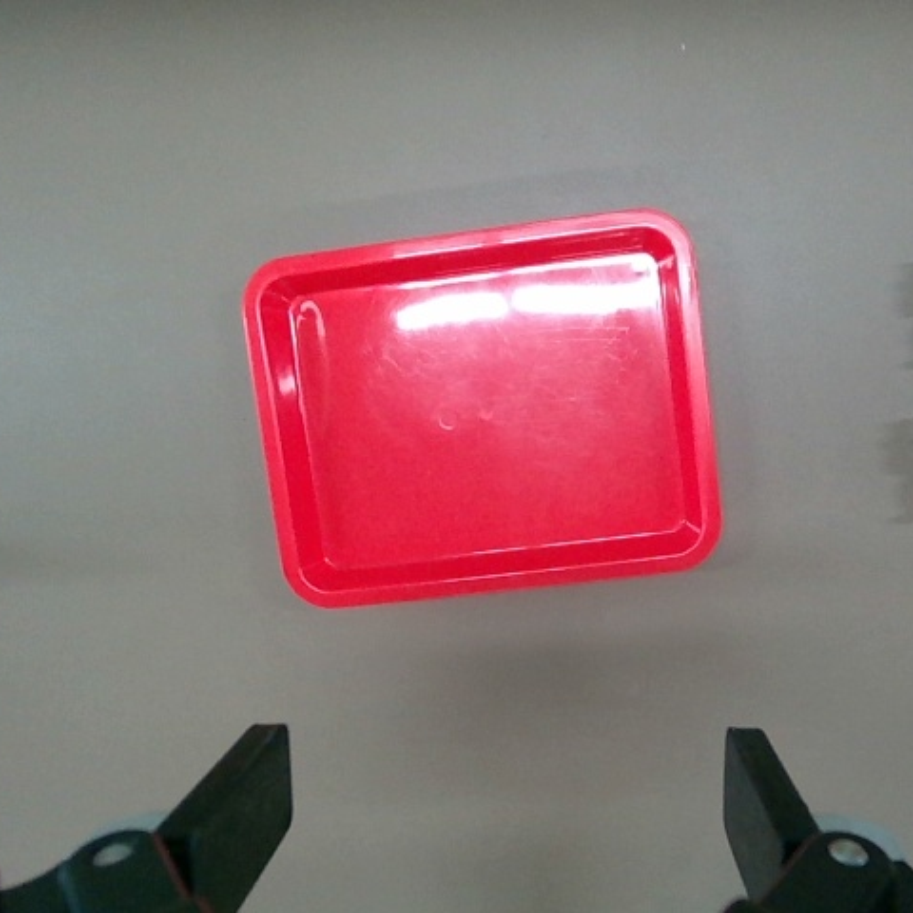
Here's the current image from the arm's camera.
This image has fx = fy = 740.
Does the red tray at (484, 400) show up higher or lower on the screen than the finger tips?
higher
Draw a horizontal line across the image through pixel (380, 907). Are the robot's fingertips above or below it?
above
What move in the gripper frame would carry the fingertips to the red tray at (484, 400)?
left 4.5 centimeters, up 7.6 centimeters, forward 41.2 centimeters
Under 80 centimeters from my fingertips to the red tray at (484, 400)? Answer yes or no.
yes
